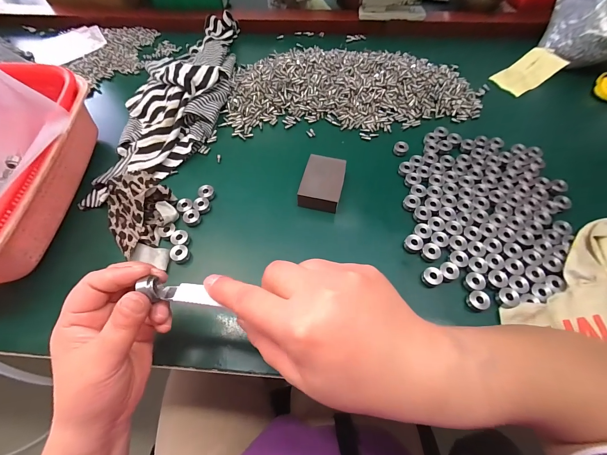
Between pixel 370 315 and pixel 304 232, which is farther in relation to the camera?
pixel 304 232

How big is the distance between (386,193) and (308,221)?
11.1 centimetres

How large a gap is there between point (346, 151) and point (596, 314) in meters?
0.321

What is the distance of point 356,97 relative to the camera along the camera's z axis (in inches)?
17.65

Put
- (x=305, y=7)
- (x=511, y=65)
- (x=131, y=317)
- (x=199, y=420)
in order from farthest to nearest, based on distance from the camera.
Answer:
(x=305, y=7) > (x=511, y=65) > (x=199, y=420) > (x=131, y=317)

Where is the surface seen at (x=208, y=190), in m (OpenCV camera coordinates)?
(-0.123, -0.048, 0.359)

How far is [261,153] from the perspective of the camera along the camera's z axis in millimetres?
409

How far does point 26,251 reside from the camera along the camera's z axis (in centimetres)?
29.1

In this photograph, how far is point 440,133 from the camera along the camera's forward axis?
41.3 centimetres

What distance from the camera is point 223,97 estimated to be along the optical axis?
44.2cm

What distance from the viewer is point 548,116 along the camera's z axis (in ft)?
1.961

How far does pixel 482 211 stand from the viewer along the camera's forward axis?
339mm

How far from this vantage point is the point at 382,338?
14.6cm

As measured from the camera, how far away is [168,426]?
441 millimetres

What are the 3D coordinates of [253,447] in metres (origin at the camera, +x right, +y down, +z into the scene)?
(-0.066, 0.294, 0.373)

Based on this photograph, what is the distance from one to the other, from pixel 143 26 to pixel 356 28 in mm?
431

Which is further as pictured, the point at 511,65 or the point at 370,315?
the point at 511,65

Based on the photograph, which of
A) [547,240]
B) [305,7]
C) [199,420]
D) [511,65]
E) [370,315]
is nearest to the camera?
[370,315]

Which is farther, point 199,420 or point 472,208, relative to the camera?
point 199,420

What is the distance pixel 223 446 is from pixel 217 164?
41.0 centimetres

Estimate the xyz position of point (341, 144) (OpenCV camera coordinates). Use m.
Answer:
(0.056, -0.124, 0.414)

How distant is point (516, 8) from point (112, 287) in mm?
802

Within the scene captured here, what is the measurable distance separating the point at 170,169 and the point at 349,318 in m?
0.341
